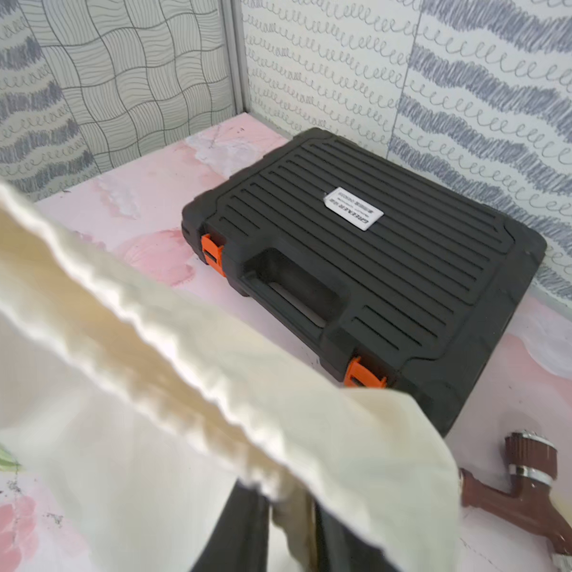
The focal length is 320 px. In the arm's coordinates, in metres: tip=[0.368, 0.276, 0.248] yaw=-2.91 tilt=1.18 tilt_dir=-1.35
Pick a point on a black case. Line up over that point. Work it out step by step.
Black case: pixel (403, 294)
Spot straight below the gripper: (282, 537)
Offset right in the image ≈ 0.116 m
Offset up in the image ≈ 0.176 m
Image right, in the arm's axes = (cos(yaw), sin(yaw)) = (cos(-2.91), sin(-2.91)) = (-0.973, -0.230)
Image up, in the arm's axes = (-sin(yaw), cos(yaw)) = (0.230, -0.973)
Move = offset right × image right + offset up × image up = 0.116 × (-0.973, -0.230) + 0.176 × (0.230, -0.973) = (-0.072, -0.198) m
New position = tip + move = (0.368, 0.276) + (-0.072, -0.198) = (0.296, 0.078) m
Length of the move = √((-0.072)² + (-0.198)²) = 0.211 m
Lined up already (within 0.02 m)? 0.211 ≥ 0.02, so no
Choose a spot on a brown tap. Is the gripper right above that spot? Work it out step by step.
Brown tap: pixel (527, 509)
Spot straight below the gripper: (282, 537)
Offset right in the image ≈ 0.201 m
Offset up in the image ≈ 0.017 m
Image right, in the arm's axes = (cos(yaw), sin(yaw)) = (cos(-2.91), sin(-2.91)) = (-0.973, -0.230)
Image up, in the arm's axes = (-sin(yaw), cos(yaw)) = (0.230, -0.973)
Move = offset right × image right + offset up × image up = 0.201 × (-0.973, -0.230) + 0.017 × (0.230, -0.973) = (-0.192, -0.063) m
New position = tip + move = (0.368, 0.276) + (-0.192, -0.063) = (0.176, 0.213) m
Length of the move = √((-0.192)² + (-0.063)²) = 0.202 m
Lined up (within 0.02 m)? 0.202 ≥ 0.02, so no
